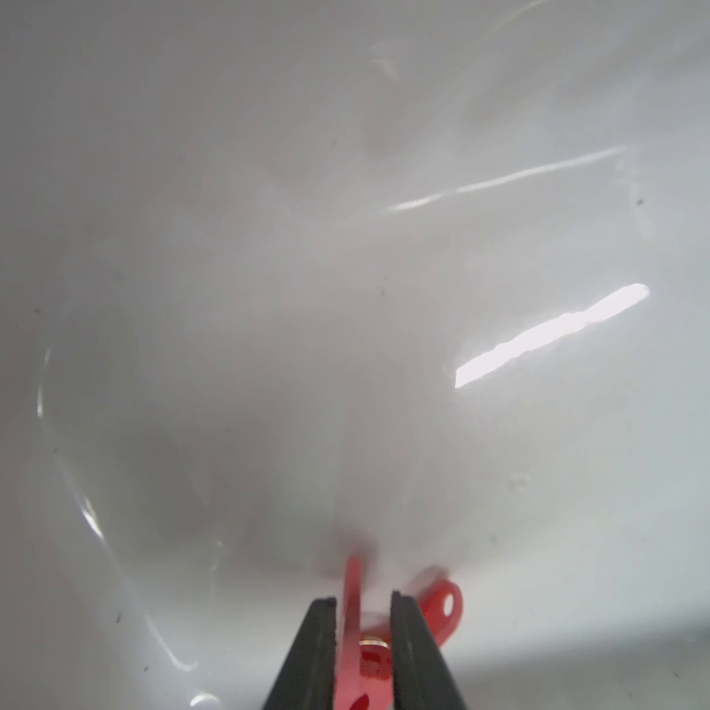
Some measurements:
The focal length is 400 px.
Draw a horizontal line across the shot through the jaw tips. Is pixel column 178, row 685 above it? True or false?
false

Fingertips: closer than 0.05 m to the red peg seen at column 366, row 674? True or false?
true

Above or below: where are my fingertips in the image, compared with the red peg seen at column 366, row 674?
above

